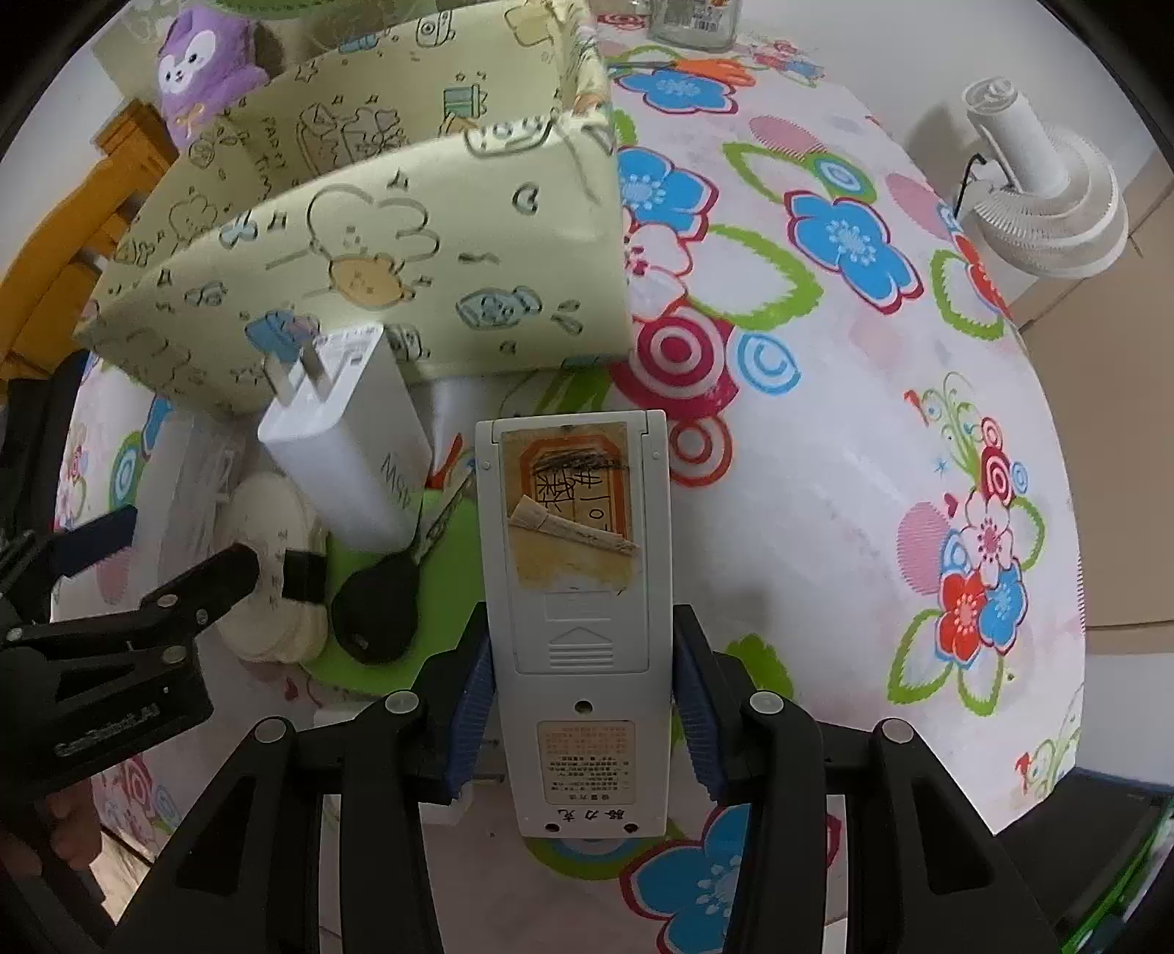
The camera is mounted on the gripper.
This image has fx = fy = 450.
To fit around the long white remote at [577, 591], the fingers should spread 42 millimeters.
The z-distance from the camera to the charger at [340, 425] is 95 millimeters.
